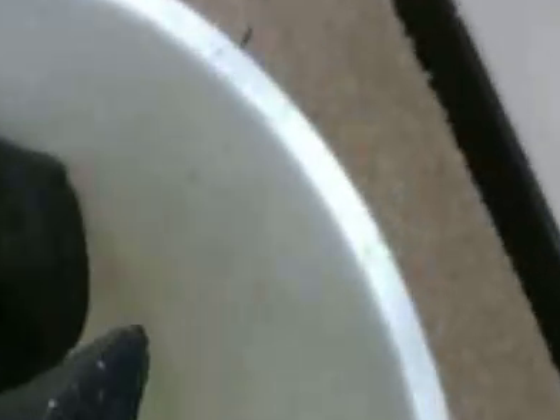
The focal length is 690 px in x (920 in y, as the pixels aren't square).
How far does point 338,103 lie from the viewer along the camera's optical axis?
55.2cm

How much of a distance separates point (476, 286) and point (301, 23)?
0.689 feet

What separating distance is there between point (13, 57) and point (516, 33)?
37.8 cm

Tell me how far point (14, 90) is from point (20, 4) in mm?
25

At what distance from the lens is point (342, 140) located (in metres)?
0.541

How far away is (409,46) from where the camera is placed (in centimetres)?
58.7

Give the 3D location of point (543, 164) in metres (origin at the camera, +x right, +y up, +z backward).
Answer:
(0.200, 0.026, -0.510)

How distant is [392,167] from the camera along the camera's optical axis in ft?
1.786

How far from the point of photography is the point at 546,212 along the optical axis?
51.7cm

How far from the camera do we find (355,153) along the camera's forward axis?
540 millimetres

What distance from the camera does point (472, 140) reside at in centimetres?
56.6

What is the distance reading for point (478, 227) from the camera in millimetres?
544

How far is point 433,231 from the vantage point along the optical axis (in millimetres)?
534

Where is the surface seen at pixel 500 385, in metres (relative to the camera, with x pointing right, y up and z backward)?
(0.168, -0.100, -0.503)

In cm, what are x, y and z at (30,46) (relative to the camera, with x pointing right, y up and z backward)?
(-7.6, 3.7, -23.2)

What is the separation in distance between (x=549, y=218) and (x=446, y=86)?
0.122m
